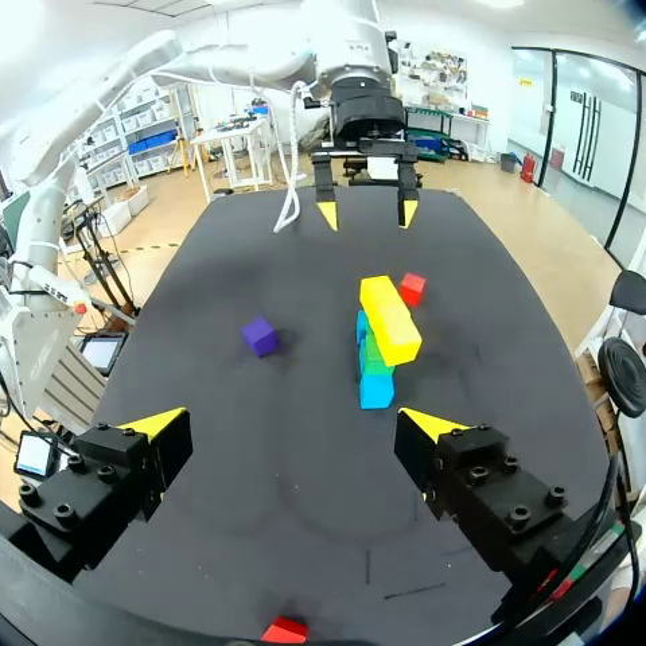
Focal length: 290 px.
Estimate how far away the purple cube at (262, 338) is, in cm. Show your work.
Actual span ≈ 4.4 cm
Endpoints: (250, 323), (272, 351)
Apparent span = √((272 - 250)² + (351 - 323)²) = 36 px
Depth = focal length · actual span / apparent span = 290 · 4.4 / 36 = 35.4 cm
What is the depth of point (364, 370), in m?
0.279
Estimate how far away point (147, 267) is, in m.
1.865
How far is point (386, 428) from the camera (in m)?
0.266
